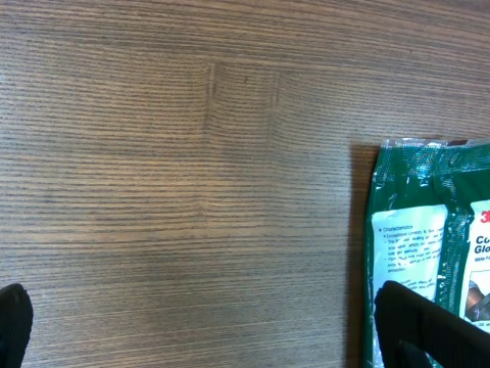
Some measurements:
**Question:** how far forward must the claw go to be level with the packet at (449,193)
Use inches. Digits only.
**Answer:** 5

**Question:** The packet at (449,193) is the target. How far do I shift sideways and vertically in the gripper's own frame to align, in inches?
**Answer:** right 6 and down 1

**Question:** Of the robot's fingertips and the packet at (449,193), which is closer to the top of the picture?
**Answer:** the packet at (449,193)

